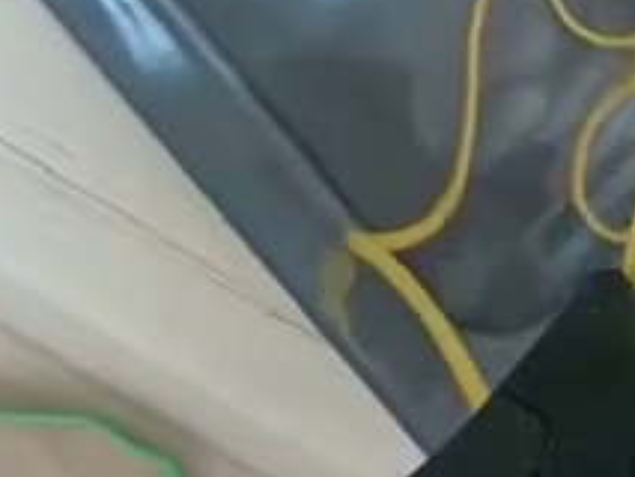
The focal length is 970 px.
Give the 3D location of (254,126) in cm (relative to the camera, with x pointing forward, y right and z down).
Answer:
(20.7, -1.2, -2.3)

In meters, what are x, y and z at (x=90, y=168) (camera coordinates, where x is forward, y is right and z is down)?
(0.209, -0.044, -0.015)

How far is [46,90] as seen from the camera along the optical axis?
0.680 feet

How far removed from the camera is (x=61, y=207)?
0.210m

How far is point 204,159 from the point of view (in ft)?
0.683

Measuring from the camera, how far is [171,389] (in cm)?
21.4

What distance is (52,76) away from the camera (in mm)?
207

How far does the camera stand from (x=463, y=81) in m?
0.206

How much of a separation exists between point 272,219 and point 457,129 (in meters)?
0.043

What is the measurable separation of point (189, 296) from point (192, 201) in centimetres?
2.0

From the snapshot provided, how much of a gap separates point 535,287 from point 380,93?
54 mm

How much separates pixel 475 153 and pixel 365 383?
54 millimetres

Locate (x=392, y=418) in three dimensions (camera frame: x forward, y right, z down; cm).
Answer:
(21.5, 1.7, 3.8)

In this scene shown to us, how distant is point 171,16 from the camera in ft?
0.673

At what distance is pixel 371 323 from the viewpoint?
212 millimetres

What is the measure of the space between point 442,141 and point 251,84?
41mm

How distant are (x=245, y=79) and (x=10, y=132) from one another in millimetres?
46

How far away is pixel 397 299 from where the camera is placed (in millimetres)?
211
